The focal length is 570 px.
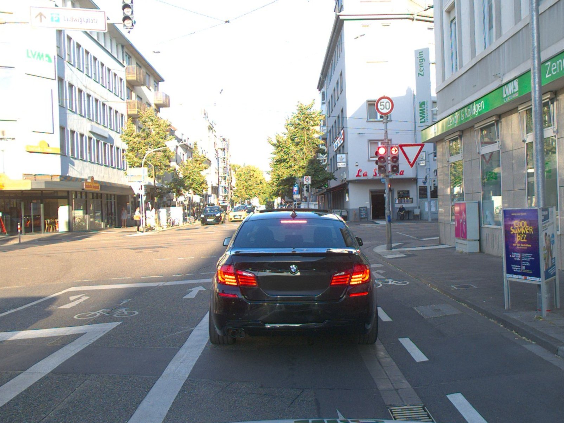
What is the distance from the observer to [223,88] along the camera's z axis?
23.2m

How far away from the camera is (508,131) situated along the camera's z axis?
1299 cm

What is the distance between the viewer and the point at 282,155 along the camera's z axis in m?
49.8

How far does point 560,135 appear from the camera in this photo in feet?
34.5

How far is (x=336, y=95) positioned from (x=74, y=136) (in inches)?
1007

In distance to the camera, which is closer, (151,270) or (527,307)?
(527,307)

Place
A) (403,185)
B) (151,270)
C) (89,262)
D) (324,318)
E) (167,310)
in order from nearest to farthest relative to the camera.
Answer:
(324,318)
(167,310)
(151,270)
(89,262)
(403,185)

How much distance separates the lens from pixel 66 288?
11.3 m

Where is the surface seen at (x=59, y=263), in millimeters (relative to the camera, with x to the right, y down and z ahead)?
(-6501, 1435, 16981)

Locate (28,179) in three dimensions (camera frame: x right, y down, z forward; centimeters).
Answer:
(-1529, -186, 3516)

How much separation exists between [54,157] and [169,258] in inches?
902

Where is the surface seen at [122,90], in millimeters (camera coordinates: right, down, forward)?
(-14543, -10580, 52760)

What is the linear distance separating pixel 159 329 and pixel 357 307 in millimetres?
2992

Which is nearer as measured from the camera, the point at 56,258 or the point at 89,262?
the point at 89,262

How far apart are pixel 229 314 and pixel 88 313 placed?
3922 millimetres

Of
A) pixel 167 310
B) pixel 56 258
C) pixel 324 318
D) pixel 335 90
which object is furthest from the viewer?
pixel 335 90

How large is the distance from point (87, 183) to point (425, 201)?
2606cm

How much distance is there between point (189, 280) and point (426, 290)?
17.3 feet

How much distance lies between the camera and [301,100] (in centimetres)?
4968

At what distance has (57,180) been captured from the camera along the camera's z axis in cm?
3696

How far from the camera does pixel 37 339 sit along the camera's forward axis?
690 cm

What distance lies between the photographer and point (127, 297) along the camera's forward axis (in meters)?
10.1

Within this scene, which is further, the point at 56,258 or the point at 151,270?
the point at 56,258
